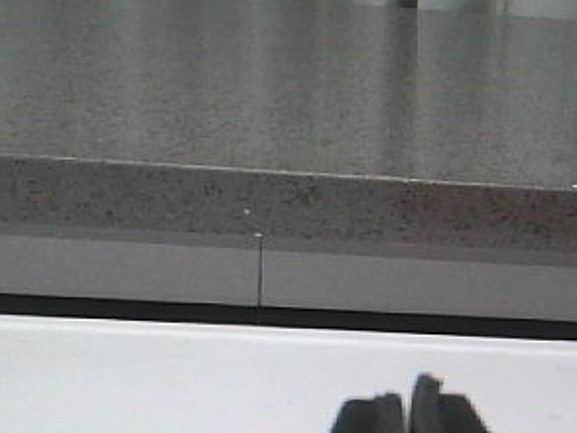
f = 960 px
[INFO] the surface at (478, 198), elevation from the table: 8.9 centimeters
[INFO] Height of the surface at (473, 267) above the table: 4.1 centimeters
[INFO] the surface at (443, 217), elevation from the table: 7.6 centimeters
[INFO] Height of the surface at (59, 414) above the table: 0.0 centimeters
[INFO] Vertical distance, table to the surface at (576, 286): 3.2 centimeters
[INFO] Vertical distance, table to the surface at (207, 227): 6.1 centimeters
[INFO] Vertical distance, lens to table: 27.2 centimeters
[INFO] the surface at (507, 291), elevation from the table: 2.6 centimeters
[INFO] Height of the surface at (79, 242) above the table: 4.5 centimeters
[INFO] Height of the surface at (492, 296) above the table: 2.2 centimeters
